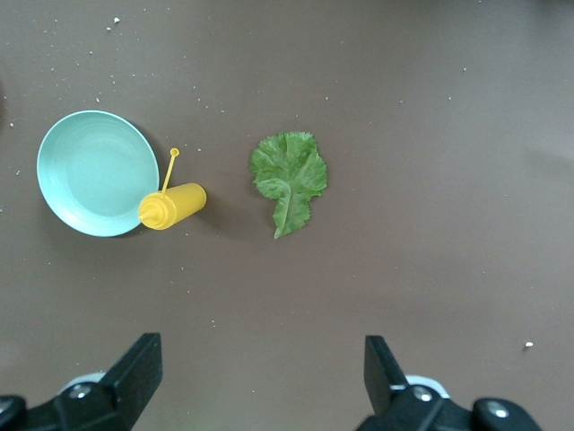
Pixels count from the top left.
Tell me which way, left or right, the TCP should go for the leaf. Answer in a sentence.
Pretty sure it's right.
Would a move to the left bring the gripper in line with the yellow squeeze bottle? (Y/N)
Y
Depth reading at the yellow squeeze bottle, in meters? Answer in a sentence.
It's about 0.419 m away.
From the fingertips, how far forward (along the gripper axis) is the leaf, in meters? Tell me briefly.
0.393 m ahead.
